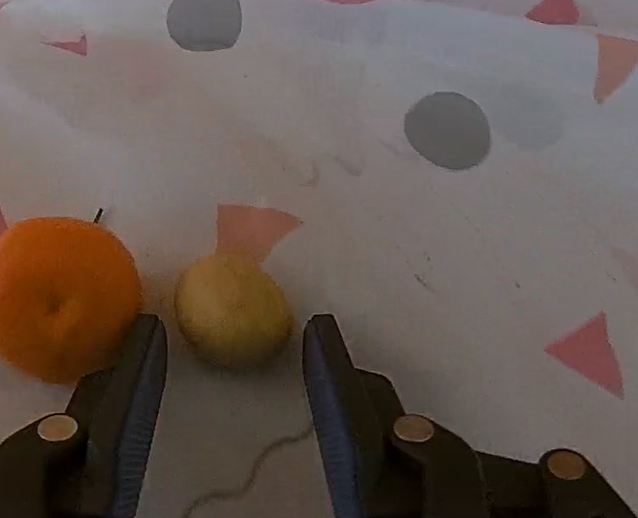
Operator: Which of the two, pixel 85,408 or pixel 144,219, is further from the camera? Format: JSON
Robot: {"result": "pixel 144,219"}
Operator: Could you check which is nearer to the camera, pixel 285,47 or pixel 624,214? Format: JSON
Robot: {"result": "pixel 624,214"}
Operator: Roughly how far is pixel 624,214 from pixel 144,219 in the actual scene, in cm? Format: JSON
Robot: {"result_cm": 15.5}
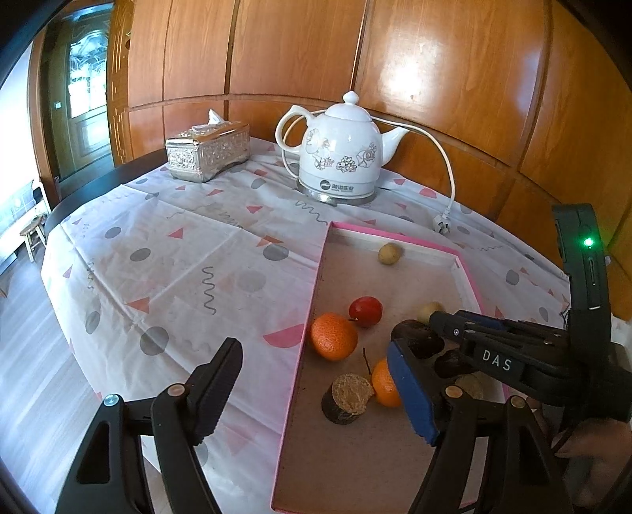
Operator: Which of the two, pixel 369,231 or pixel 477,171, is further from the camera? Format: JSON
Robot: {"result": "pixel 477,171"}
Operator: Could you check which is nearer to the camera, pixel 386,459 or pixel 185,151? Format: JSON
Robot: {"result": "pixel 386,459"}
Operator: Roughly how far is pixel 185,151 from pixel 327,419 in the actual scene, in cm? Format: JSON
Robot: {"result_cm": 49.2}
